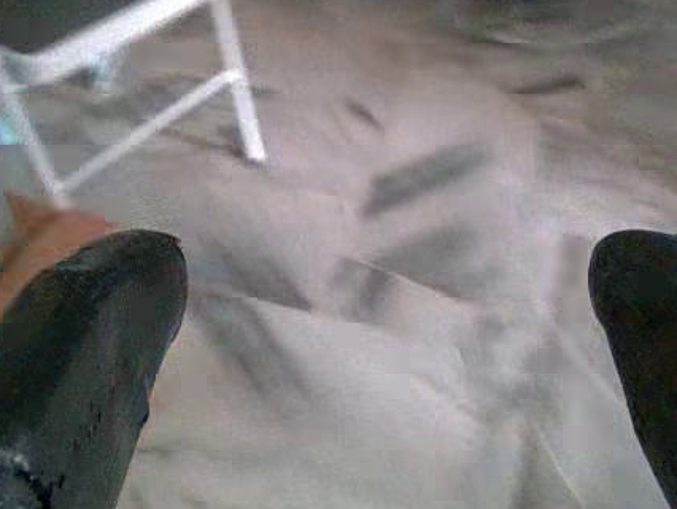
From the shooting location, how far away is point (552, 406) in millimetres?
940

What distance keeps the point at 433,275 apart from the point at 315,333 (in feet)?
0.76

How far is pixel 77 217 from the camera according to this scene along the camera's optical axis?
85.3 centimetres

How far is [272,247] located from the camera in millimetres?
1104

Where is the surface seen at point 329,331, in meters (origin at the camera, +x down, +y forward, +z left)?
(0.117, 0.996, 0.014)

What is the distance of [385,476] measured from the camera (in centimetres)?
85.9

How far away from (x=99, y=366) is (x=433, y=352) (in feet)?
3.08

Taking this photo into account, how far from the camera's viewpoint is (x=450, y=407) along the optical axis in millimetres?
927

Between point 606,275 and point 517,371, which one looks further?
point 517,371

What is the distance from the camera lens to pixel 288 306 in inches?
40.28

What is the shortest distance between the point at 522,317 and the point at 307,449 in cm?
40.6

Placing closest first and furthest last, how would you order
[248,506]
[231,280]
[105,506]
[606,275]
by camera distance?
[105,506], [606,275], [248,506], [231,280]

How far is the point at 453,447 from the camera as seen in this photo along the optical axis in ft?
2.92

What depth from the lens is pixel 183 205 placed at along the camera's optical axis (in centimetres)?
115.3

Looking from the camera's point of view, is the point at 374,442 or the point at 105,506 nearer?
the point at 105,506

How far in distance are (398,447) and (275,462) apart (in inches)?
6.46

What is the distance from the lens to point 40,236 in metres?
0.83

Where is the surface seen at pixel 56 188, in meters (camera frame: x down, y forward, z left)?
(-0.091, 0.880, 0.388)

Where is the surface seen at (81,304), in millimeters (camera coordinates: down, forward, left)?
(5, 70, 28)

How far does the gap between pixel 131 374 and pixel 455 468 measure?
854mm

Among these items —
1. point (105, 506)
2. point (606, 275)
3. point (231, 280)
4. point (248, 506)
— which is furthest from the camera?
point (231, 280)

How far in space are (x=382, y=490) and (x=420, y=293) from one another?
12.92 inches

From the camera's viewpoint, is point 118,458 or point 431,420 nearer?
point 118,458
